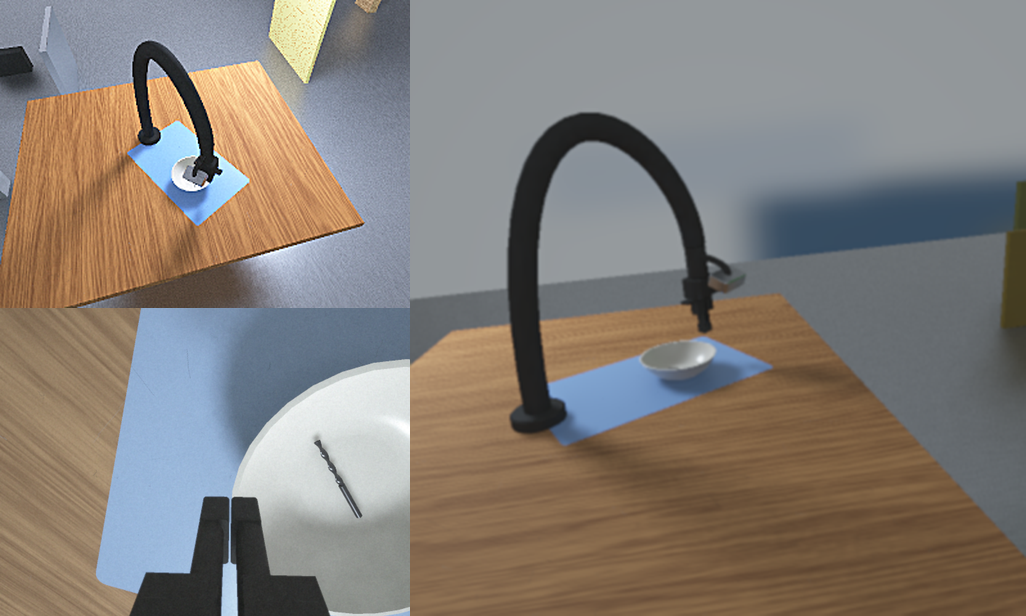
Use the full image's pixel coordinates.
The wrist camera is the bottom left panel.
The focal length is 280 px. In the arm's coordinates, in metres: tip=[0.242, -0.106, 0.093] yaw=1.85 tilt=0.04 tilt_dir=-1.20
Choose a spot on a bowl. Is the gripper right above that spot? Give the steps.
Bowl: pixel (382, 475)
Spot straight below the gripper: (234, 461)
Error right in the picture ~ 0.091 m
Error up in the picture ~ -0.004 m
Picture right, in the arm's axes = (cos(yaw), sin(yaw)) = (cos(1.85), sin(1.85)) = (-0.276, 0.961)
Picture up, in the arm's axes = (-sin(yaw), cos(yaw)) = (-0.961, -0.276)
Move = error right * picture right + error up * picture up = 0.091 * (-0.276, 0.961) + (-0.004) * (-0.961, -0.276) = (-0.021, 0.089) m
New position = tip + move = (0.242, -0.106) + (-0.021, 0.089) = (0.221, -0.017) m
Length of the move = sqrt((-0.021)**2 + 0.089**2) = 0.091 m
Lined up (within 0.02 m)? 0.091 >= 0.02, so no
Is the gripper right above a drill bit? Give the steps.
Drill bit: pixel (339, 481)
Spot straight below the gripper: (234, 461)
Error right in the picture ~ 0.065 m
Error up in the picture ~ -0.008 m
Picture right, in the arm's axes = (cos(yaw), sin(yaw)) = (cos(1.85), sin(1.85)) = (-0.276, 0.961)
Picture up, in the arm's axes = (-sin(yaw), cos(yaw)) = (-0.961, -0.276)
Move = error right * picture right + error up * picture up = 0.065 * (-0.276, 0.961) + (-0.008) * (-0.961, -0.276) = (-0.010, 0.065) m
New position = tip + move = (0.242, -0.106) + (-0.010, 0.065) = (0.232, -0.041) m
Length of the move = sqrt((-0.010)**2 + 0.065**2) = 0.066 m
Lined up (within 0.02 m)? 0.066 >= 0.02, so no
